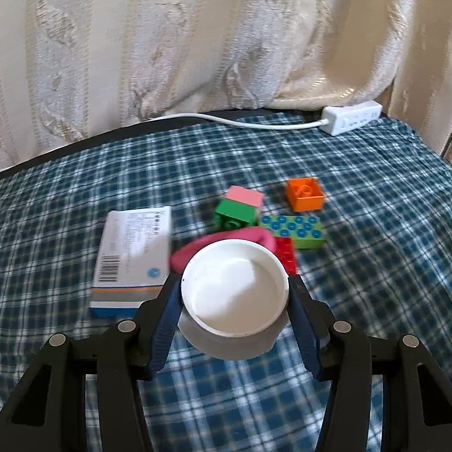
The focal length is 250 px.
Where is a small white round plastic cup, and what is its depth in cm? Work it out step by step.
Pixel: (234, 291)
Opposite edges: (181, 295), (287, 304)
Apparent span = sqrt((287 - 181)^2 + (304 - 295)^2) = 106 px
True span: about 4.8 cm
Depth = focal length * true span / apparent span = 250 * 4.8 / 106 = 11.3 cm
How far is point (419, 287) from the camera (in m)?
0.183
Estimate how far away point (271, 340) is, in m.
0.106
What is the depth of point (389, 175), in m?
0.306
